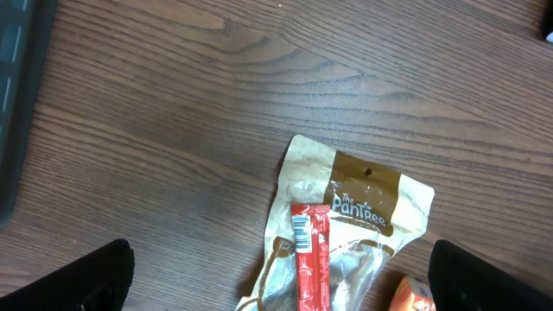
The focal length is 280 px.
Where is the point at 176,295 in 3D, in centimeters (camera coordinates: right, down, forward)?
(-10.3, 14.1, 28.4)

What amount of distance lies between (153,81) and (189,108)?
0.128 feet

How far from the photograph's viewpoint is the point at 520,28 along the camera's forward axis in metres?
0.26

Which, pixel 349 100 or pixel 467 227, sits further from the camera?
pixel 467 227

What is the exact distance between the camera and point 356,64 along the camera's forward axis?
0.26 m

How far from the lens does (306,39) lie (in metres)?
0.25

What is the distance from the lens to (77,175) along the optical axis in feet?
0.85

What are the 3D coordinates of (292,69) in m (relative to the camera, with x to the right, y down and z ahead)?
(0.014, -0.079, 0.254)

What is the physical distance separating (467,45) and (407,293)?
0.25 m

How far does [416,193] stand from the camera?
276 millimetres

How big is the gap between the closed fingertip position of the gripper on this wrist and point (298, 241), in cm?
15.6

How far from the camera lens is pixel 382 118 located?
0.874 ft

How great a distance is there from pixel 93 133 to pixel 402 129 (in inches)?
11.32

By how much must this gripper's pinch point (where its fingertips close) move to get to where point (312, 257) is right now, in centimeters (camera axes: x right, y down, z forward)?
(3.2, 5.4, 15.0)

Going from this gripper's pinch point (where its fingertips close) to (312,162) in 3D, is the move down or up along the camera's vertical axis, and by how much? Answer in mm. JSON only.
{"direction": "up", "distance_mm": 28}

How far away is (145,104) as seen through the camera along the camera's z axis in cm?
25.1

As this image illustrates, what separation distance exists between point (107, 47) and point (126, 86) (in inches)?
1.41

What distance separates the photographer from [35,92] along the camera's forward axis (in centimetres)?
24.3

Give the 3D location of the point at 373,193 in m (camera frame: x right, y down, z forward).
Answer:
(0.089, 0.034, 0.258)

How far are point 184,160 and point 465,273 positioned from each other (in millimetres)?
234

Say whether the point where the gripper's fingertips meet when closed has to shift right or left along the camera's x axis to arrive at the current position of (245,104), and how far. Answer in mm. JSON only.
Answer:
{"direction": "left", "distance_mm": 28}

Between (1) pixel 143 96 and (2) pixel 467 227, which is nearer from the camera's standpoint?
(1) pixel 143 96

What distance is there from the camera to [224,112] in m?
0.26

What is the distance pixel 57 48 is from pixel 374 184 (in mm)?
305
